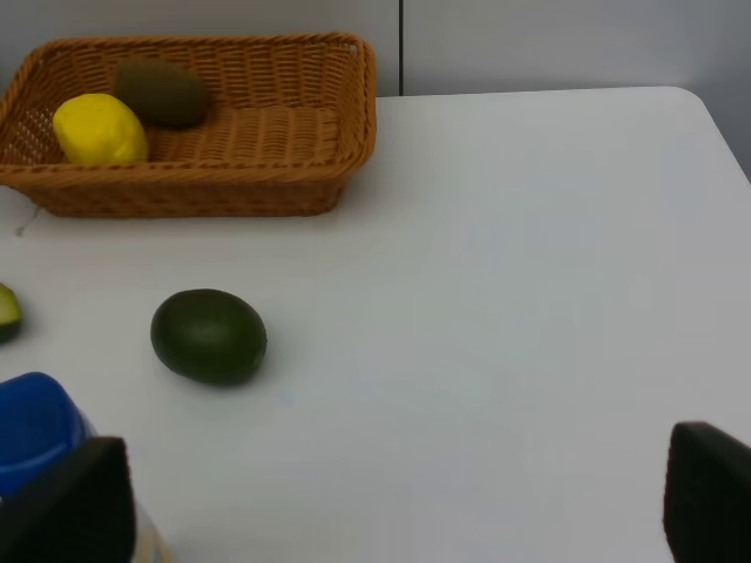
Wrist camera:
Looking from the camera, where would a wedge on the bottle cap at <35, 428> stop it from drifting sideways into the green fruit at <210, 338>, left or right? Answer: Right.
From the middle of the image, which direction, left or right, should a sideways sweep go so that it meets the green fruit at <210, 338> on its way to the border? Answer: Left.
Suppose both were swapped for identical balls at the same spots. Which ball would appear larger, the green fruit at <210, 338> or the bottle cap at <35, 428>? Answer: The bottle cap.
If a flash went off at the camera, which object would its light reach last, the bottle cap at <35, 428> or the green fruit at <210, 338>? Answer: The green fruit.
